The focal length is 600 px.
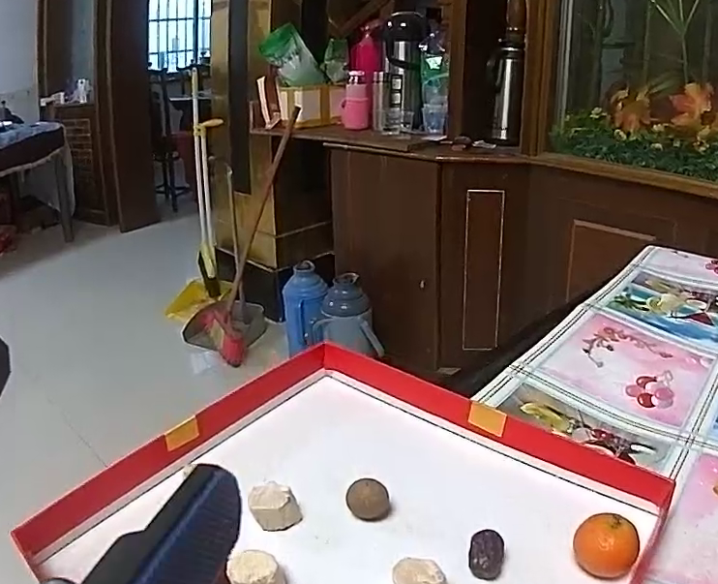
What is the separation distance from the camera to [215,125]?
88.33 inches

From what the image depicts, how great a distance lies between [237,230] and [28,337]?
1048 mm

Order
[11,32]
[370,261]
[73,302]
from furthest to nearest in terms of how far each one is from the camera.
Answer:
[11,32] > [73,302] > [370,261]

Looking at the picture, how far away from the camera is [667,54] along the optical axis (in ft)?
4.03

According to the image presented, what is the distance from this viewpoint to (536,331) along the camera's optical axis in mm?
533

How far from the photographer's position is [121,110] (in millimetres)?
3379

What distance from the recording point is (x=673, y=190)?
1243 millimetres

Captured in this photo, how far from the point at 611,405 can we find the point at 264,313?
2.00 m

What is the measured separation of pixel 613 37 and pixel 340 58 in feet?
3.38

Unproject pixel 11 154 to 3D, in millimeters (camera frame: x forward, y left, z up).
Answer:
(3015, 2092, 785)

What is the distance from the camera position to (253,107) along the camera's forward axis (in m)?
2.04

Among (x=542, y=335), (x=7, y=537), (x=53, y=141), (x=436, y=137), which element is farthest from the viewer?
(x=53, y=141)

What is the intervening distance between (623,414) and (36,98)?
5143 millimetres

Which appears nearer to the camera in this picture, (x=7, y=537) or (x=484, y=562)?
(x=484, y=562)

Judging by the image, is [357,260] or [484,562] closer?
[484,562]

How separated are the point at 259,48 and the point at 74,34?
310.4 centimetres

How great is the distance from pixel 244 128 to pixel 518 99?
1.07 meters

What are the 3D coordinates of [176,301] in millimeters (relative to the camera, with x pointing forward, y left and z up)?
(2443, 777, -38)

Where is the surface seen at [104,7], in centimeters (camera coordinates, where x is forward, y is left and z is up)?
(309.9, 162.7, 168.1)

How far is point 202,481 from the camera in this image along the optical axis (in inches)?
4.03

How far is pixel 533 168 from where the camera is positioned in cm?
149.6

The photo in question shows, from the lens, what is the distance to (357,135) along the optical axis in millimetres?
1770
